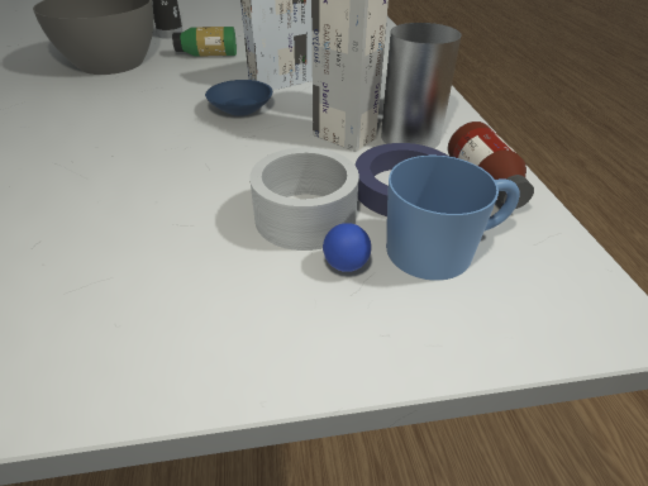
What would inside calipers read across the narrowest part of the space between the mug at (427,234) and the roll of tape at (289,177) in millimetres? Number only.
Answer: 30
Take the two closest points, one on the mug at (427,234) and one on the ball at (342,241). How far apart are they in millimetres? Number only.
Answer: 17
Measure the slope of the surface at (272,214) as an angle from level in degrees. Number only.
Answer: 90
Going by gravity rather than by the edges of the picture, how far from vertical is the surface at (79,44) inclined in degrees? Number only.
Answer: 17
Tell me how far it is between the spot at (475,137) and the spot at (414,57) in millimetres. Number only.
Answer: 102
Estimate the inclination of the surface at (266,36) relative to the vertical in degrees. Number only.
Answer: 0
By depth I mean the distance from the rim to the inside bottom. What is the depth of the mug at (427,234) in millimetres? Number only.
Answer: 68
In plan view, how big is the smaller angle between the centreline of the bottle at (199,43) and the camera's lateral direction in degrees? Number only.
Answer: 4
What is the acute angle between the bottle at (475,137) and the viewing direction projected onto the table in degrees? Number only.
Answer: 12
